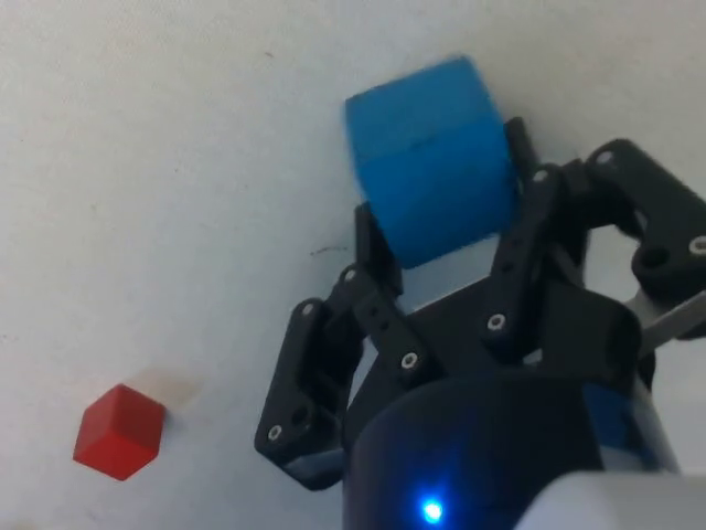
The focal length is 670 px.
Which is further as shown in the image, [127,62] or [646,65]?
[646,65]

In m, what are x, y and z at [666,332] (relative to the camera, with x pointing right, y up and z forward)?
(0.068, -0.012, 0.147)

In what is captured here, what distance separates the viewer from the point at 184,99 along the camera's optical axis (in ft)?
0.805

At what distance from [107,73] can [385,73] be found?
0.099 metres

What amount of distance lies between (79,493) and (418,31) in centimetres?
30.6

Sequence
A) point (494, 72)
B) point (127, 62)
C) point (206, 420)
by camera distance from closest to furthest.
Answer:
point (127, 62) → point (494, 72) → point (206, 420)

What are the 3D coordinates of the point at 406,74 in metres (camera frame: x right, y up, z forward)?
(0.019, 0.075, 0.250)

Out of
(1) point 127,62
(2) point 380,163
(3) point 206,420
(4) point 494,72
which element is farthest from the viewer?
(3) point 206,420

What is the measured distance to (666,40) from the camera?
0.842 ft

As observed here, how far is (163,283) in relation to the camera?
0.296 meters

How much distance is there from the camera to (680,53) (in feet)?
0.854

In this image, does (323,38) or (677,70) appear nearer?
(323,38)

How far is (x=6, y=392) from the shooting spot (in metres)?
0.324

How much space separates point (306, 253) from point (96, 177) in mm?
90

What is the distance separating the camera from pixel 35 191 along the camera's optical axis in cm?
26.0

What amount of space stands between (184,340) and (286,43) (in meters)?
0.149

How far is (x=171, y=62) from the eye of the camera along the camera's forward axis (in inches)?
9.31

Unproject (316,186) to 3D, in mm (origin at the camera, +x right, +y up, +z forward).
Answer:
(-16, 37, 275)

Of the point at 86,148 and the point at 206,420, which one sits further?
the point at 206,420

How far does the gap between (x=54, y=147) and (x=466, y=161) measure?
151 mm

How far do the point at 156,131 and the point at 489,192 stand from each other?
12.5cm

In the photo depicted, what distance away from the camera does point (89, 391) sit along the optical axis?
331 millimetres

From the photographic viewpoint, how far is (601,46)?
0.255m
